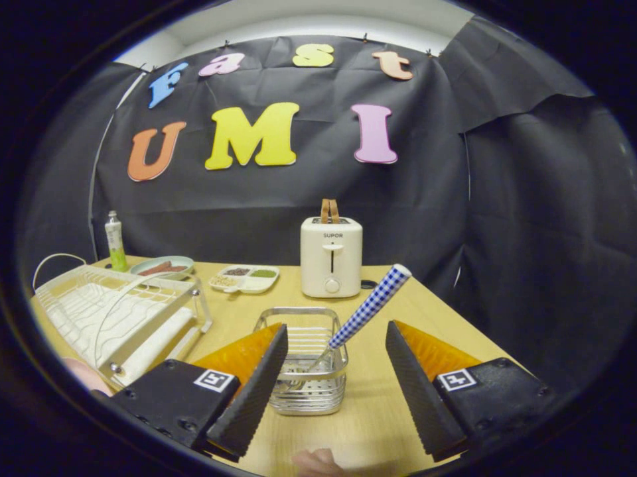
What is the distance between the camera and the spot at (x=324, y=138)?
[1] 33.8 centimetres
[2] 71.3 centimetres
[2]
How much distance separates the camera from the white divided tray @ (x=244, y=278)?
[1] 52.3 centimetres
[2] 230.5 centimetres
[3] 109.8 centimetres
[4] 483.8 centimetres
[1]
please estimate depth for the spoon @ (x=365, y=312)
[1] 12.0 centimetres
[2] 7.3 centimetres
[1]
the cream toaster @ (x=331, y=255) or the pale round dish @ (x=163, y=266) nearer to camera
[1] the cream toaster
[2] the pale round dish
[1]
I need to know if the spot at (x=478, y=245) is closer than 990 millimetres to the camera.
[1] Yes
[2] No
[1]
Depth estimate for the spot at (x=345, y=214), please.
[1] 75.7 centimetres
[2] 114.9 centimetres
[1]
